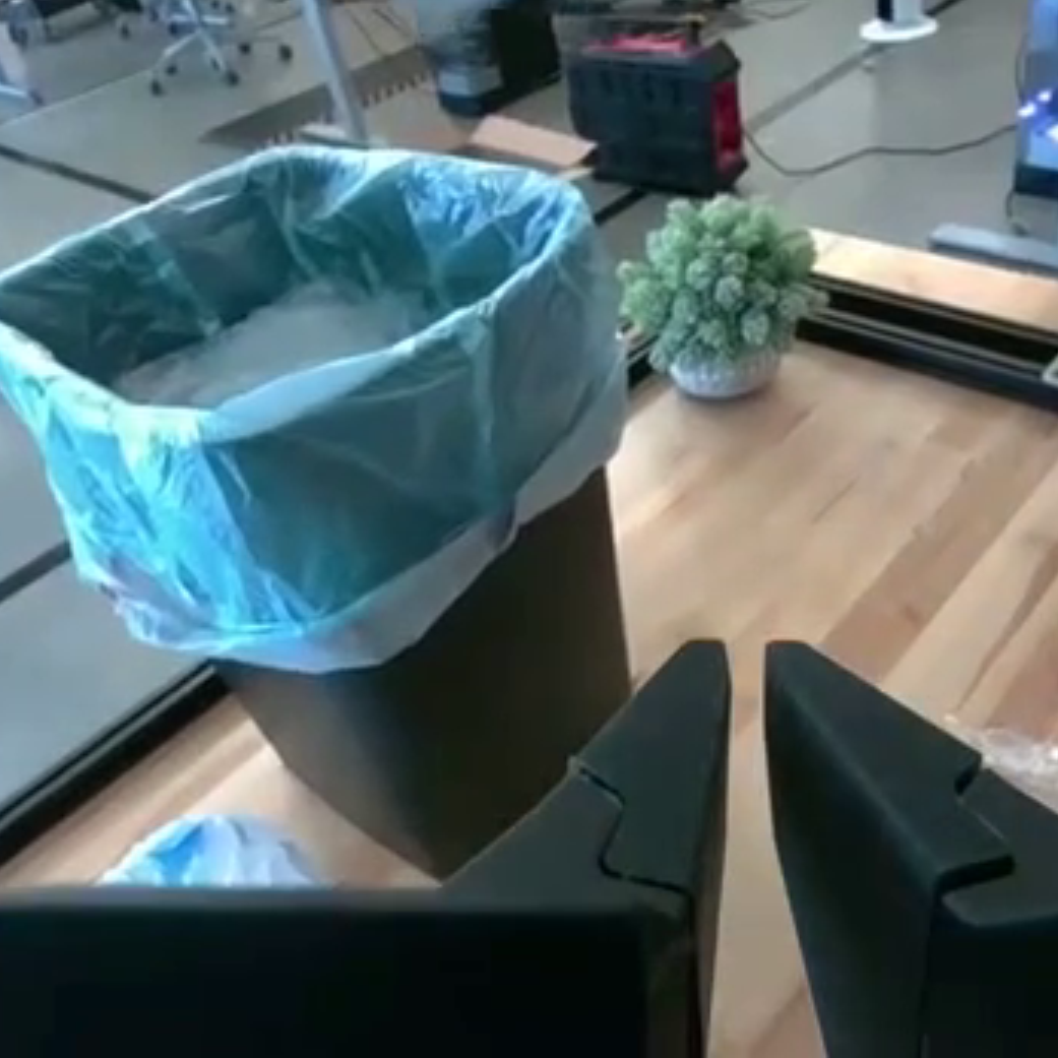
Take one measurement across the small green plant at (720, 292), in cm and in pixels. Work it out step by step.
Actual size ≈ 11.5 cm
Opposite edges: (713, 202), (727, 360)
Size in pixels = √((727 − 713)² + (360 − 202)²) = 159 px
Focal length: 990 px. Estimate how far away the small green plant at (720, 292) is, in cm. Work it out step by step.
Distance = focal length × actual size ÷ size in pixels = 990 × 11.5 ÷ 159 = 71.6 cm
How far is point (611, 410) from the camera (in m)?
0.397
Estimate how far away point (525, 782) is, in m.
0.463
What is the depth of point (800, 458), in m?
0.709
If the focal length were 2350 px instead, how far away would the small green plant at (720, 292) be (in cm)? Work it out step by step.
Distance = focal length × actual size ÷ size in pixels = 2350 × 11.5 ÷ 159 = 170.0 cm
